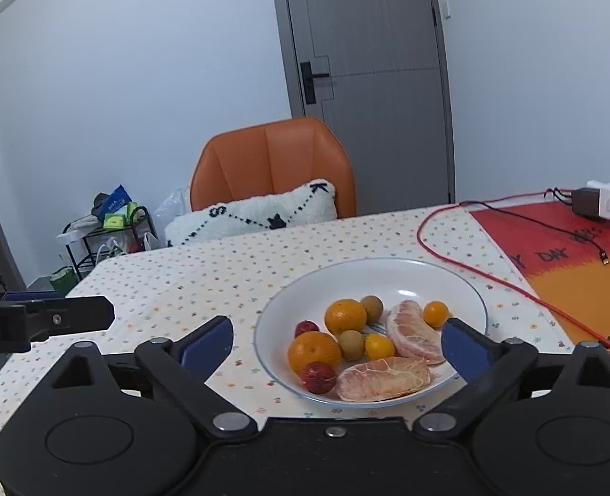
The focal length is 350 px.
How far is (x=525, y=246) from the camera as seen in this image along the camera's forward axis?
42.9cm

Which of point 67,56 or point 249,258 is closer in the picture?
point 249,258

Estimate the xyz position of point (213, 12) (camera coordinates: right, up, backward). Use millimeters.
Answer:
(-544, 1309, -1602)

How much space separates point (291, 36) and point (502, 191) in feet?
4.397

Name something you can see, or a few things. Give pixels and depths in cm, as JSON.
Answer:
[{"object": "white plate", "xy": [425, 272], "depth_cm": 36.1}]

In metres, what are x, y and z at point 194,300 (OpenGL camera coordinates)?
(-0.152, -0.072, -0.462)

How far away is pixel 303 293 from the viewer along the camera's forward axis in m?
0.377

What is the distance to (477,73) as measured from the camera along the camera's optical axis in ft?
4.300

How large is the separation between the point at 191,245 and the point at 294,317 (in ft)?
1.199

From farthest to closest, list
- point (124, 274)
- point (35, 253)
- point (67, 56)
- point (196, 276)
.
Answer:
point (35, 253) > point (67, 56) > point (124, 274) > point (196, 276)

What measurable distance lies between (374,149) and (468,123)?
1.833 feet

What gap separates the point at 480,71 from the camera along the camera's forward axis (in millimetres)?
1284

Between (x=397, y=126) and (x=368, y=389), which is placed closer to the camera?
(x=368, y=389)

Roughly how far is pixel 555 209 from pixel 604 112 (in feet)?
1.414

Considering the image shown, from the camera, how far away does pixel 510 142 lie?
117.0cm

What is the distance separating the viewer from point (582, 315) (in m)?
0.279

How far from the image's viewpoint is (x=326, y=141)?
0.987 meters

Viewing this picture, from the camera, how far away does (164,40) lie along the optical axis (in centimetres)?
167.2
